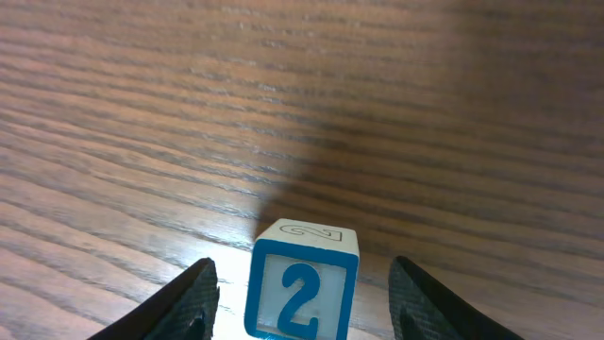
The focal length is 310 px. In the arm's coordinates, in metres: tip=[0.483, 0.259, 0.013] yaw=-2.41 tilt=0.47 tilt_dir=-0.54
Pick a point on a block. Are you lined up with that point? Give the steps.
Block: pixel (305, 254)
Spot straight below the gripper: (298, 281)
Offset right in the image ≈ 0.004 m
Offset up in the image ≈ 0.012 m
Image right, in the arm's axes = (cos(yaw), sin(yaw)) = (cos(-2.41), sin(-2.41)) = (-0.744, -0.668)
Image up, in the arm's axes = (-sin(yaw), cos(yaw)) = (0.668, -0.744)
Move = offset right · image right + offset up · image up = 0.004 · (-0.744, -0.668) + 0.012 · (0.668, -0.744) = (0.005, -0.012) m
New position = tip + move = (0.483, 0.259) + (0.005, -0.012) = (0.488, 0.247) m
Distance to move = √(0.005² + (-0.012)²) = 0.013 m
Lined up (within 0.02 m)? 0.013 < 0.02, so yes
